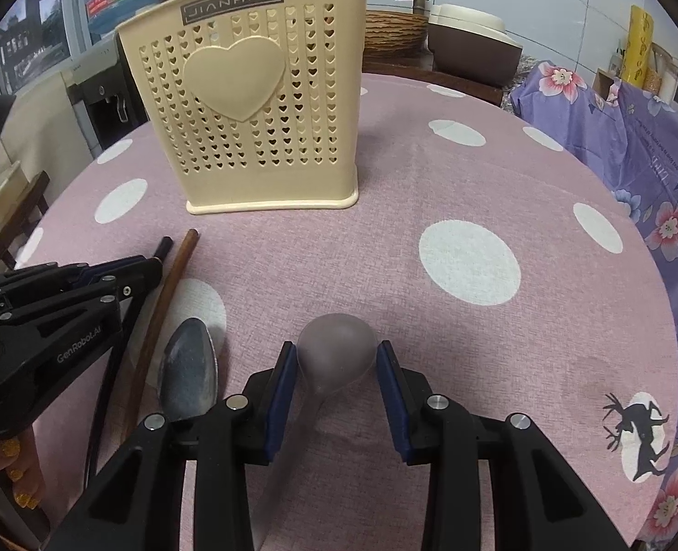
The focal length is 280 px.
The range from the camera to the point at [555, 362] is 11.9 cm.
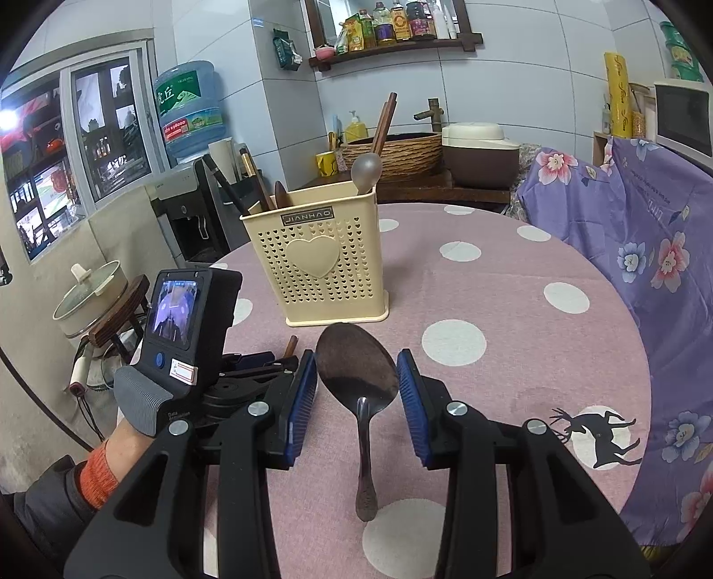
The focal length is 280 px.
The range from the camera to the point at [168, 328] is 15.1 cm.
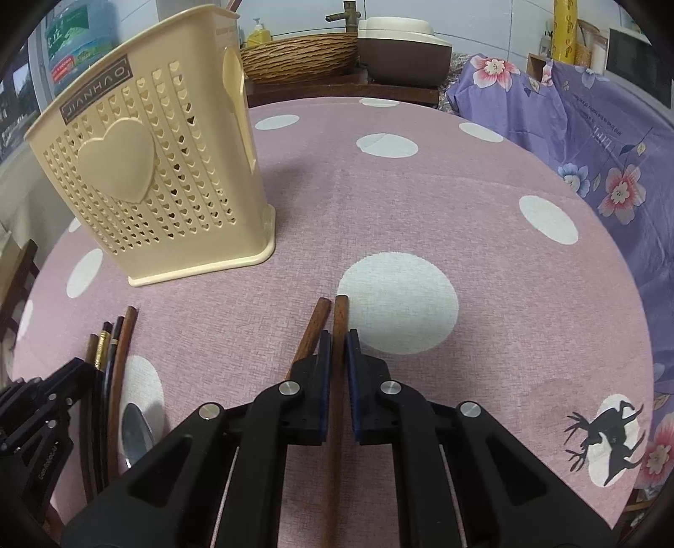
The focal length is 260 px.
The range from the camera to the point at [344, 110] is 35.8 cm.
